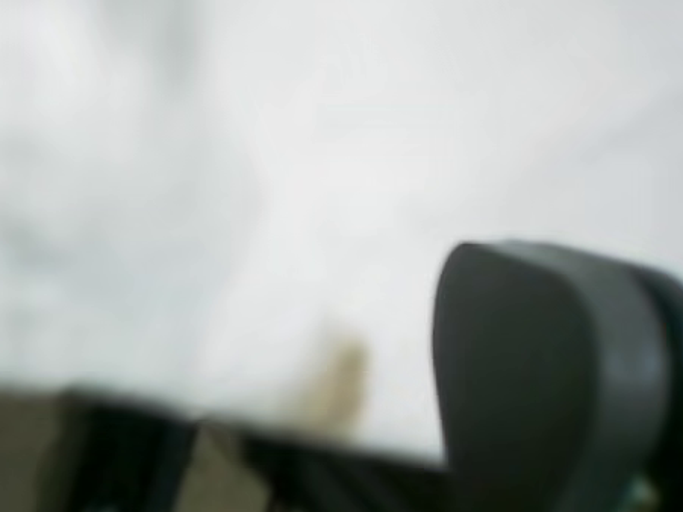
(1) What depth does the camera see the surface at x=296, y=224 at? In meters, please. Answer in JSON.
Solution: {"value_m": 0.143}
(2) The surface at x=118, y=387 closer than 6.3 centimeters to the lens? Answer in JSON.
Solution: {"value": false}
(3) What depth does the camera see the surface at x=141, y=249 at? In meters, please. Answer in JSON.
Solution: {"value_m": 0.132}
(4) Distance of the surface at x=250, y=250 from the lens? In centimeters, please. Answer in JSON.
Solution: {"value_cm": 14.1}
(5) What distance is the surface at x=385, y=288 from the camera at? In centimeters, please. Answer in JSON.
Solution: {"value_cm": 15.4}
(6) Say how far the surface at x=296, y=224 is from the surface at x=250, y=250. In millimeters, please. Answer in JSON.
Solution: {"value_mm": 9}
